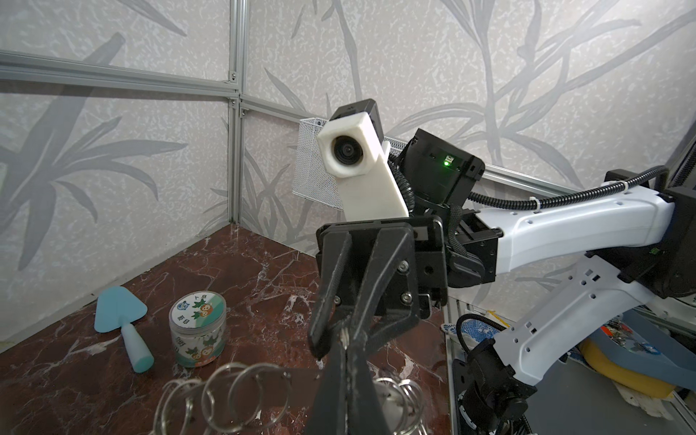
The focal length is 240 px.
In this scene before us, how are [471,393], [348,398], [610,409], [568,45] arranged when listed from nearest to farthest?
1. [348,398]
2. [471,393]
3. [568,45]
4. [610,409]

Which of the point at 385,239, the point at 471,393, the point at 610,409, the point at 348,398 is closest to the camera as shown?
the point at 348,398

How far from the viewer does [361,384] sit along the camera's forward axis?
0.232ft

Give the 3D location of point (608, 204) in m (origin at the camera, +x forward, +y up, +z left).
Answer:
(0.263, 0.012, -0.282)

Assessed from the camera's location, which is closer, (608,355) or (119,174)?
(119,174)

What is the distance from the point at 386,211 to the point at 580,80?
59.1 cm

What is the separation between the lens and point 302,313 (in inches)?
22.30

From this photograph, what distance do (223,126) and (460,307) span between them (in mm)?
849

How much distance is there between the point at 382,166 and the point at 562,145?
0.593m

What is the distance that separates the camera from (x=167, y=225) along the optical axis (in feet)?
2.107

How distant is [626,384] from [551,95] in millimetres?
633

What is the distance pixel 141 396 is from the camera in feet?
1.215

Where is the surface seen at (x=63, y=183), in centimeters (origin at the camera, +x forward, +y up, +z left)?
(42.4, 5.4, 49.2)

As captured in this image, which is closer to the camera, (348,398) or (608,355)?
(348,398)

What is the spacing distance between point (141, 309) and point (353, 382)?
0.583m

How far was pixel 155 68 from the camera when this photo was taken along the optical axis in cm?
50.2

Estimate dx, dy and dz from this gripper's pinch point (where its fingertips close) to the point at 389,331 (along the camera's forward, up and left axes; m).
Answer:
(0.052, -0.013, -0.026)

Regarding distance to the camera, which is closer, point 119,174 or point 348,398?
point 348,398

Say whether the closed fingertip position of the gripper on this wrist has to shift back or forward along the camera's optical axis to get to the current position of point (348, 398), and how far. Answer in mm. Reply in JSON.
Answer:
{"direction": "back", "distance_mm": 25}

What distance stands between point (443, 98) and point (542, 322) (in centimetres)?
46.2

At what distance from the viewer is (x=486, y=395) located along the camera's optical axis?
38.3 centimetres

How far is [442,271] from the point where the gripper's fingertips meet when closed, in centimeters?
11.2

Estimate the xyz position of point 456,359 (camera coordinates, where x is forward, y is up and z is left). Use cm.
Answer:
(54.2, -29.6, -24.4)

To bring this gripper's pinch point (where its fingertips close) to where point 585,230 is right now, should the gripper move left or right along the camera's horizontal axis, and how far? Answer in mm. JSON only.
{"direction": "right", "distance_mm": 258}

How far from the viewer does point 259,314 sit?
1.765 ft

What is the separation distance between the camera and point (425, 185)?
229 mm

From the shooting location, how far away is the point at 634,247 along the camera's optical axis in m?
0.285
